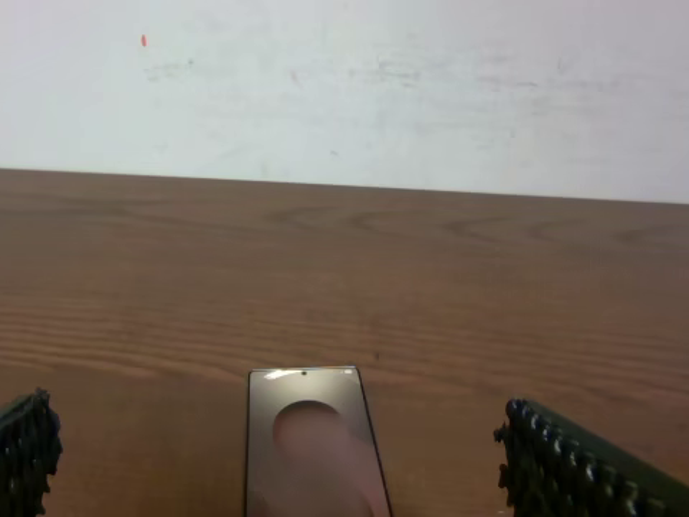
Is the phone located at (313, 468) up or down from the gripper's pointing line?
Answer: Move down.
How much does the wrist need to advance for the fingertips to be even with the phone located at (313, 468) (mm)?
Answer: About 120 mm.
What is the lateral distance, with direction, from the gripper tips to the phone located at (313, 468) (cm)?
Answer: Approximately 1.4 cm to the right.
